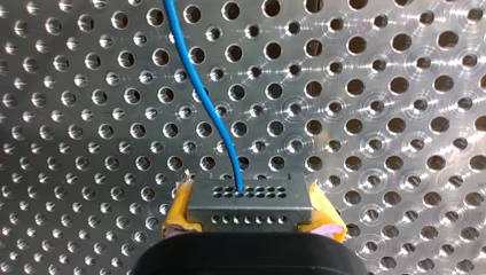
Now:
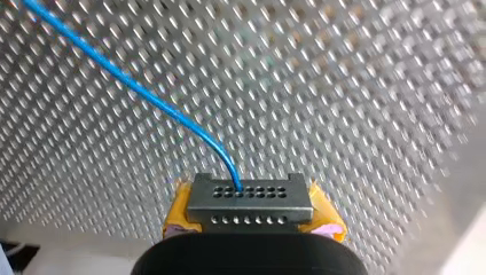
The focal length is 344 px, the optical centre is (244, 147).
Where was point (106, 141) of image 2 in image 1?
out of view
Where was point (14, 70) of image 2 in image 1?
out of view
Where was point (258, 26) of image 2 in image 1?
out of view
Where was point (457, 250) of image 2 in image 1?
out of view
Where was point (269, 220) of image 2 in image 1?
moved
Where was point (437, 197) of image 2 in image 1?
out of view
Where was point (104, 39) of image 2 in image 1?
out of view
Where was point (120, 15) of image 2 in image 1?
out of view
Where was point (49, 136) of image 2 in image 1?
out of view
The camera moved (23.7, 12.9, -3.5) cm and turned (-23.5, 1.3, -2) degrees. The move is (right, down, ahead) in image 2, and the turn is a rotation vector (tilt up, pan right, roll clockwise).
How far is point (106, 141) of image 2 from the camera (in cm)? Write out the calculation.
Match in image 1: out of view, so can't triangulate
Depth: about 35.9 cm
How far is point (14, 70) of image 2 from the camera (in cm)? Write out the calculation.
Match in image 1: out of view, so can't triangulate
Depth: about 31.9 cm
